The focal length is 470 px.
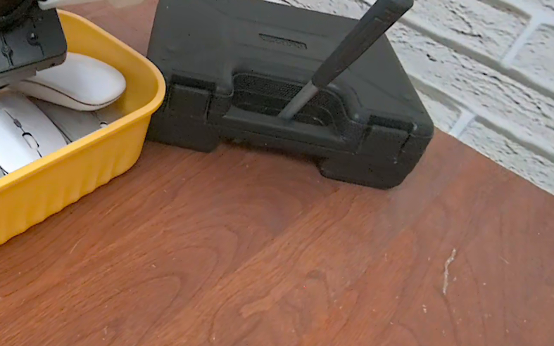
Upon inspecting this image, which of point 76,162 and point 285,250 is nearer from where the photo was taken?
point 76,162

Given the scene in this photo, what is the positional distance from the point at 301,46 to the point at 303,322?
9.96 inches

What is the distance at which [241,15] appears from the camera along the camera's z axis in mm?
493

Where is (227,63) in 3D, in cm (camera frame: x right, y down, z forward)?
(-4.4, -8.5, 41.0)

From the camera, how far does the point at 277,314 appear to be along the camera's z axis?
0.314 meters

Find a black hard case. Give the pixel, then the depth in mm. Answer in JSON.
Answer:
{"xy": [284, 88], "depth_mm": 427}

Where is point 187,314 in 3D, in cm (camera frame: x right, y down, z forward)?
(-5.5, 8.1, 28.7)

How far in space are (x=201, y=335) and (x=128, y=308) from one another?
47 millimetres

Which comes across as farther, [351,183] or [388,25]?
[351,183]

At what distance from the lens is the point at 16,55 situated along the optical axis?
256 millimetres

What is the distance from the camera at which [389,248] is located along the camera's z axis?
1.325 feet

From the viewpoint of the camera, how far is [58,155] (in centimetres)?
26.1

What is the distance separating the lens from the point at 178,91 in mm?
374

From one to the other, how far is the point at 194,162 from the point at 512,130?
0.345 meters

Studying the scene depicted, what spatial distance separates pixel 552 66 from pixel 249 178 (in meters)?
0.313

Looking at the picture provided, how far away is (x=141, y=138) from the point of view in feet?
1.108

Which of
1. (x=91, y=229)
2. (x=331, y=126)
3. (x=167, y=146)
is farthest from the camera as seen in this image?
(x=331, y=126)

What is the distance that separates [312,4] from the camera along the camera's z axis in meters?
0.652
